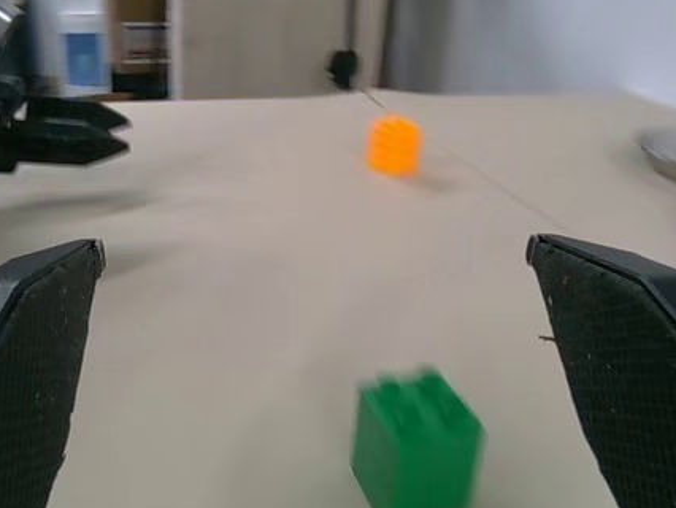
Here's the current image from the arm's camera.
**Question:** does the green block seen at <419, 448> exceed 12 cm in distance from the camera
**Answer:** Yes.

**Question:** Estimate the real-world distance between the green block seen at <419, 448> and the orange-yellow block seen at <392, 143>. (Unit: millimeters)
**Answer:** 356 mm.

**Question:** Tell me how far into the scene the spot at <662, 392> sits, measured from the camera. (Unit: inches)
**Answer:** 2.9 in.

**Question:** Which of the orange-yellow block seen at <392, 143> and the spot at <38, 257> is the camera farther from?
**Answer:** The orange-yellow block seen at <392, 143>.

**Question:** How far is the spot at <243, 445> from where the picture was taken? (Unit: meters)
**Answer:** 0.250 m.

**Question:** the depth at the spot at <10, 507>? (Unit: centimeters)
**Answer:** 6.7 cm.

